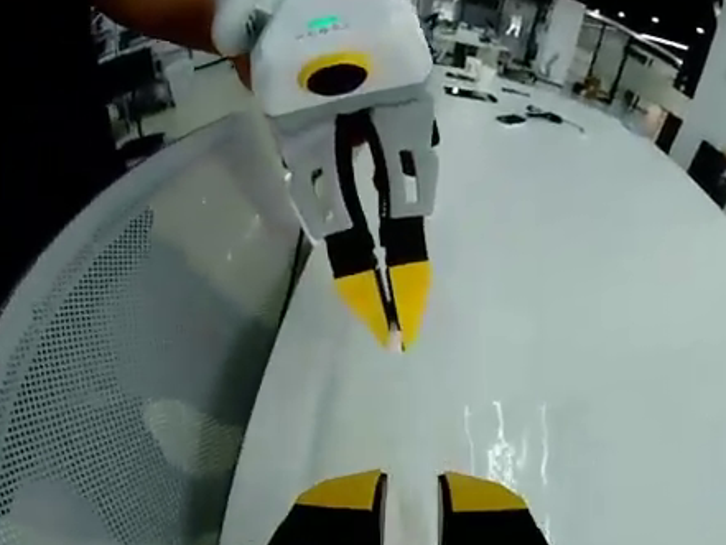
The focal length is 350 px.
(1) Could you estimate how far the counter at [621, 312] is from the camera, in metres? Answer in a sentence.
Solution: Seen from the camera, the counter at [621, 312] lies at a depth of 0.320 m.
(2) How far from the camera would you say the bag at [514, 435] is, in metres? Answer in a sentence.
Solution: The scene depth at the bag at [514, 435] is 0.222 m.
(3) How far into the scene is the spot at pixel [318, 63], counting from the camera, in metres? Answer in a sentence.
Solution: The z-distance from the camera to the spot at pixel [318, 63] is 0.107 m.
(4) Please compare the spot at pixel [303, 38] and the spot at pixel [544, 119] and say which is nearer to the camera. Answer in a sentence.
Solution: Between the spot at pixel [303, 38] and the spot at pixel [544, 119], the lens is nearest to the spot at pixel [303, 38].
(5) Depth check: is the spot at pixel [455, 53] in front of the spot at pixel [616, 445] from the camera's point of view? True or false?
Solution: false
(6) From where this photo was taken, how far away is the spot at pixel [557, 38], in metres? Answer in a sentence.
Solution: The scene depth at the spot at pixel [557, 38] is 4.188 m.
